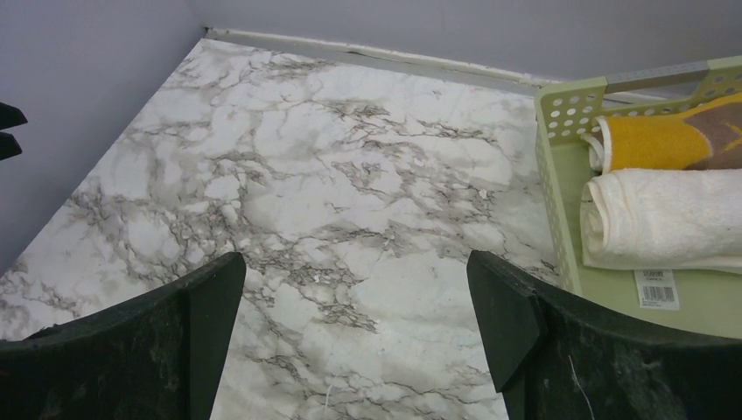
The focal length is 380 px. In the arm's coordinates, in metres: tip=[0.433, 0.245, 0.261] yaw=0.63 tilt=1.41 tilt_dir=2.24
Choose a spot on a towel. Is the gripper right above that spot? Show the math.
Towel: at (661, 216)
Spot straight below the gripper: (429, 359)
Offset right in the picture ≈ 0.198 m
Offset up in the picture ≈ 0.085 m
Picture right, in the arm's axes = (cos(yaw), sin(yaw)) = (cos(0.63), sin(0.63)) = (0.808, 0.589)
Picture up, in the arm's axes = (-sin(yaw), cos(yaw)) = (-0.589, 0.808)
Move = offset right * picture right + offset up * picture up = 0.198 * (0.808, 0.589) + 0.085 * (-0.589, 0.808) = (0.110, 0.185) m
New position = tip + move = (0.433, 0.245) + (0.110, 0.185) = (0.543, 0.430) m
Distance to move = sqrt(0.110^2 + 0.185^2) = 0.215 m
Lined up (within 0.02 m)? 0.215 >= 0.02, so no
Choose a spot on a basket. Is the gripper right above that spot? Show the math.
Basket: at (568, 101)
Spot straight below the gripper: (429, 359)
Offset right in the picture ≈ 0.161 m
Offset up in the picture ≈ 0.212 m
Picture right, in the arm's axes = (cos(yaw), sin(yaw)) = (cos(0.63), sin(0.63)) = (0.808, 0.589)
Picture up, in the arm's axes = (-sin(yaw), cos(yaw)) = (-0.589, 0.808)
Move = offset right * picture right + offset up * picture up = 0.161 * (0.808, 0.589) + 0.212 * (-0.589, 0.808) = (0.005, 0.266) m
New position = tip + move = (0.433, 0.245) + (0.005, 0.266) = (0.438, 0.511) m
Distance to move = sqrt(0.005^2 + 0.266^2) = 0.266 m
Lined up (within 0.02 m)? 0.266 >= 0.02, so no
